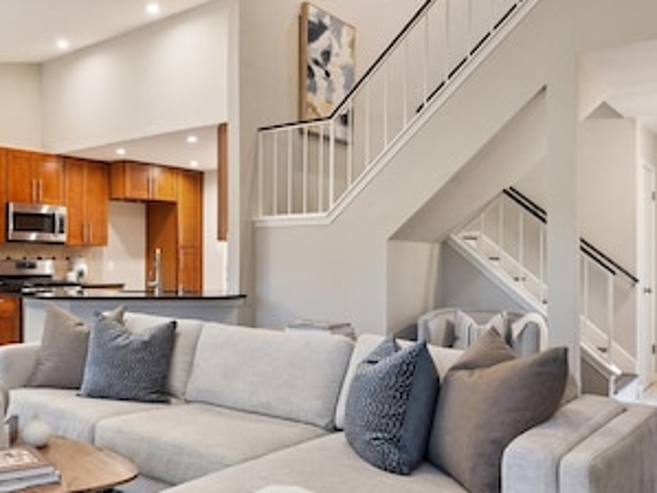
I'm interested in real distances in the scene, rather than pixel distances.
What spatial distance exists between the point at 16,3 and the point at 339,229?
302 centimetres

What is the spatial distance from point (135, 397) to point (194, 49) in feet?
12.0

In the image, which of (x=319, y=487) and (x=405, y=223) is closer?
(x=319, y=487)

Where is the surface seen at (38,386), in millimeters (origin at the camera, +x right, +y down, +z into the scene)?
(-1522, 735, 3437)

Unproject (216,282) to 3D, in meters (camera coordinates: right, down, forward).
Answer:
(-1.53, 0.49, 9.23)

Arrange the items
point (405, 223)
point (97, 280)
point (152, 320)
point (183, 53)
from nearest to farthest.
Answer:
point (152, 320)
point (405, 223)
point (183, 53)
point (97, 280)

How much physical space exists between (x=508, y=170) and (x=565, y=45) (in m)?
1.10

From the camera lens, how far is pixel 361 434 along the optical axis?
7.93 feet

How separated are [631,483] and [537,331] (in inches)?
113

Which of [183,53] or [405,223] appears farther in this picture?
[183,53]

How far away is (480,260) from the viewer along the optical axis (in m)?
6.18

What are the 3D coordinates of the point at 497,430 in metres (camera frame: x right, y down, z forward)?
(0.49, 0.55, 2.20)

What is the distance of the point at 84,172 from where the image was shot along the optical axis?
294 inches

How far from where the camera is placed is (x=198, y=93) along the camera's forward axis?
5923mm

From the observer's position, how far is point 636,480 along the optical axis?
2.24m

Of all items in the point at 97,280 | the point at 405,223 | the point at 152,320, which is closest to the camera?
the point at 152,320

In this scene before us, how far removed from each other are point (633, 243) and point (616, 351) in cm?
94

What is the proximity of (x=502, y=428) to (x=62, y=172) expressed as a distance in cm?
621

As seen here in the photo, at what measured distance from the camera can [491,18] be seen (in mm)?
6598

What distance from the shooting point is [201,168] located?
833 cm

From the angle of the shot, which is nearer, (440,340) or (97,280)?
(440,340)

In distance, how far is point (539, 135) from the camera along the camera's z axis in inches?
197

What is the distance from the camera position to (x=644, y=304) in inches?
259
